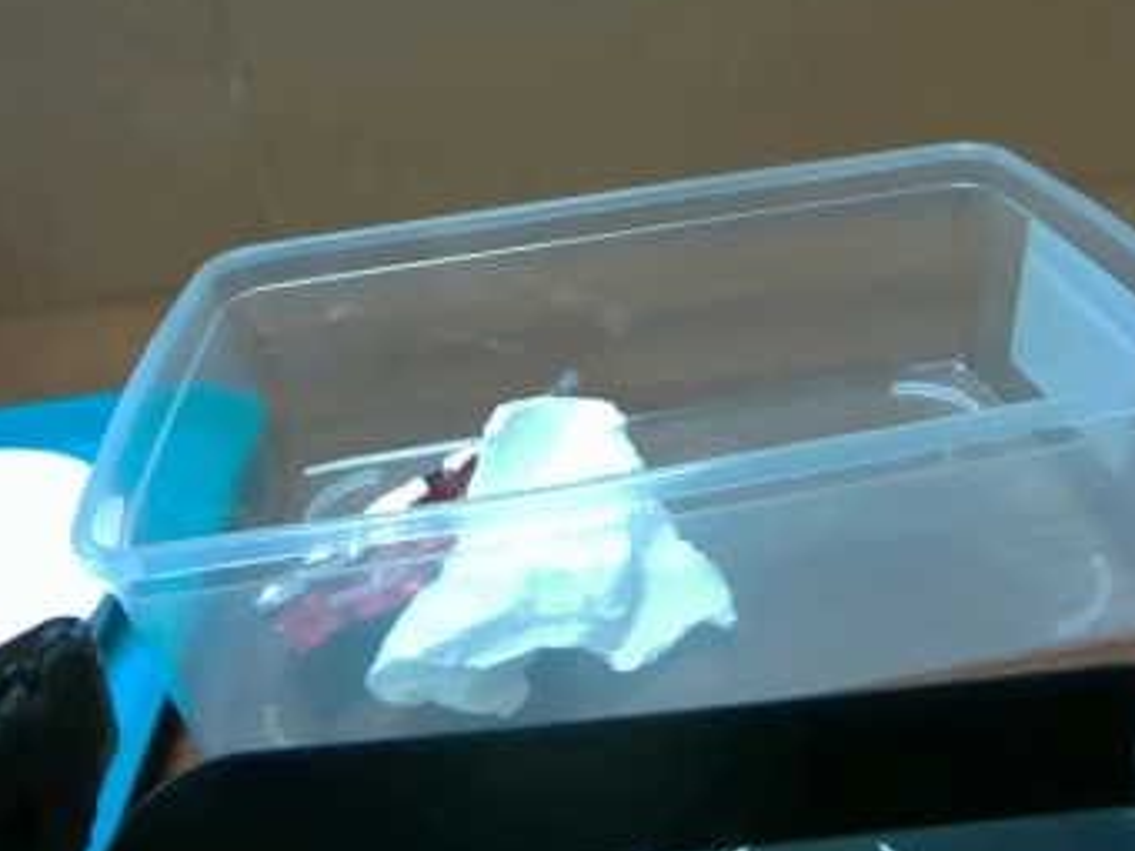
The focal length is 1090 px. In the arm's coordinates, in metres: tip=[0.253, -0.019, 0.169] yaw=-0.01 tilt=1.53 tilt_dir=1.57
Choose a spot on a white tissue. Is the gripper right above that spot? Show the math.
White tissue: pixel (589, 582)
Where the gripper would land: below the image
Gap right in the image ~ -0.023 m
Gap up in the image ~ 0.151 m
Image right, in the arm's axes = (cos(yaw), sin(yaw)) = (cos(-0.01), sin(-0.01)) = (1.000, -0.010)
Image up, in the arm's axes = (-sin(yaw), cos(yaw)) = (0.010, 1.000)
Move = gap right * image right + gap up * image up = -0.023 * (1.000, -0.010) + 0.151 * (0.010, 1.000) = (-0.021, 0.151) m
Goal = tip + move = (0.253, -0.019) + (-0.021, 0.151) = (0.232, 0.132) m
Length of the move = sqrt((-0.021)**2 + 0.151**2) = 0.152 m
Lined up (within 0.02 m)? 0.152 >= 0.02, so no
